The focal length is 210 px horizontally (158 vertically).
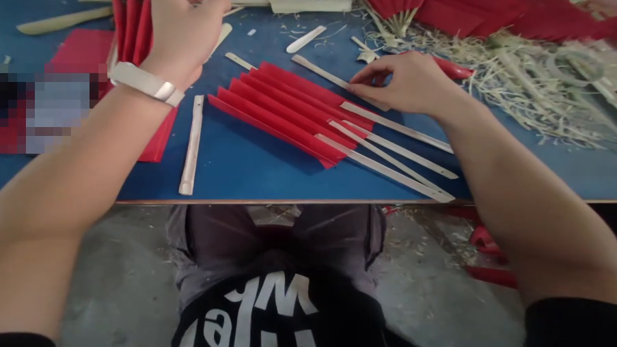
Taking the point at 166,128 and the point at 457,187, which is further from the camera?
the point at 457,187

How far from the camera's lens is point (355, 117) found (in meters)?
0.32

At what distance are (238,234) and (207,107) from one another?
365 mm

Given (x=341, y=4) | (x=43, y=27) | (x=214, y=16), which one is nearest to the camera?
(x=214, y=16)

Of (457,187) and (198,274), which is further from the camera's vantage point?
(198,274)

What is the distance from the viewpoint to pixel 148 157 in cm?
23.3

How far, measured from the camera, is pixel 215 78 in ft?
0.94

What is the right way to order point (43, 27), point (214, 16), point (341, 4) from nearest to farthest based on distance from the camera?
point (214, 16), point (43, 27), point (341, 4)

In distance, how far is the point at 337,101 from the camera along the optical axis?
0.32m

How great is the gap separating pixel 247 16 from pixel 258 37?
0.08 meters

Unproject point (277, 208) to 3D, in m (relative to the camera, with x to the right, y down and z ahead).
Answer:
(-0.158, 0.225, 1.088)

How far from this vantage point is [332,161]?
28.1 centimetres

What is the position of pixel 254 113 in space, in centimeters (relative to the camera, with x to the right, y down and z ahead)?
(-7.1, -10.6, 26.6)

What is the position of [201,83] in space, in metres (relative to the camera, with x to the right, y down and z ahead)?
(-0.161, -0.182, 0.278)

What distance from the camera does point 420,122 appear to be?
0.35 metres

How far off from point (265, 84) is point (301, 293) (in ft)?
1.54

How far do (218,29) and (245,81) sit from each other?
0.10 metres

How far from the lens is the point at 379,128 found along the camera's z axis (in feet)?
1.07

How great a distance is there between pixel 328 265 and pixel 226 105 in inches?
18.24

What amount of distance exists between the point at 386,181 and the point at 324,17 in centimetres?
42.1

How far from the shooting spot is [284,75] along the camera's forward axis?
11.76 inches

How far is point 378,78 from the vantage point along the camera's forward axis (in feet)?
1.11

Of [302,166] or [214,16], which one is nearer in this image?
[214,16]
